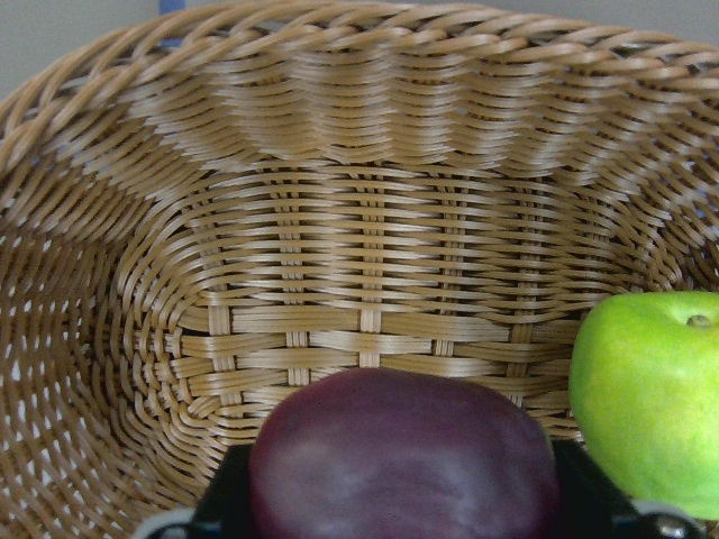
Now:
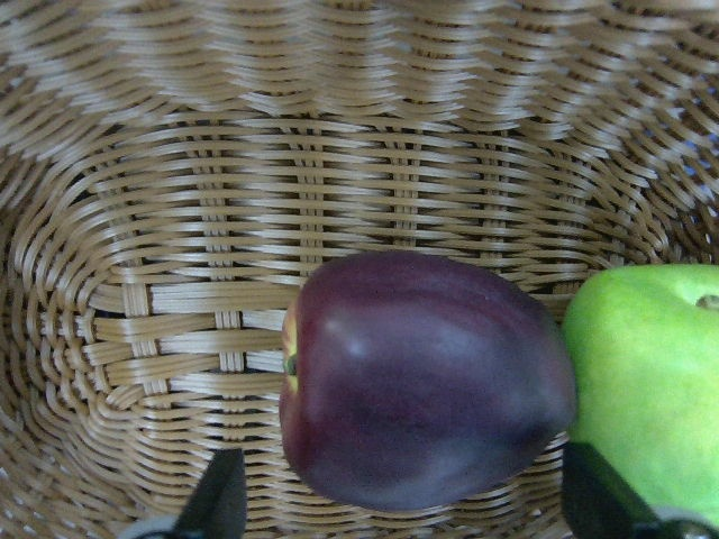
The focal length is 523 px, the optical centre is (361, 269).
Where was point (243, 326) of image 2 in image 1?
[309, 345]
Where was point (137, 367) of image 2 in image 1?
[216, 380]
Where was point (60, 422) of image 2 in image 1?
[144, 429]
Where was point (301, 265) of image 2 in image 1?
[363, 292]
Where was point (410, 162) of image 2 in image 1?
[458, 203]
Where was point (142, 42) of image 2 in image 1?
[250, 106]
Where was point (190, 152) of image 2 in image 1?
[273, 193]
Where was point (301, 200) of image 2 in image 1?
[365, 235]
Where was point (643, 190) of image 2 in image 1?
[659, 229]
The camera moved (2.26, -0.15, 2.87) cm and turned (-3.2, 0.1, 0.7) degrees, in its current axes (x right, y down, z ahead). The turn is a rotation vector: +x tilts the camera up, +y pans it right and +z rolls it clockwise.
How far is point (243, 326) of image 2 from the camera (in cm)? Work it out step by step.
Same point in image 1: (309, 345)
Lens distortion: small
Corrected for the turn = (309, 345) rotated by (3.2, -0.1, -0.7) degrees = (309, 316)
Disparity in x = 309 − 243 = 66 px
Pixels from centre = 309 − 361 = -52 px
Depth = (focal length × move right − pixels from centre × move ahead) / disparity = (523 × 2.26 − (-52) × 2.87) / 66 = (1181.98 − (-149.24)) / 66 = 1331.22 / 66 = 20.2 cm
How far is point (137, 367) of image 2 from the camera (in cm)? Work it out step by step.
Same point in image 1: (216, 380)
Lens distortion: small
Corrected for the turn = (216, 380) rotated by (3.2, -0.1, -0.7) degrees = (218, 352)
Disparity in x = 218 − 137 = 81 px
Pixels from centre = 218 − 361 = -143 px
Depth = (focal length × move right − pixels from centre × move ahead) / disparity = (523 × 2.26 − (-143) × 2.87) / 81 = (1181.98 − (-410.41)) / 81 = 1592.39 / 81 = 19.7 cm
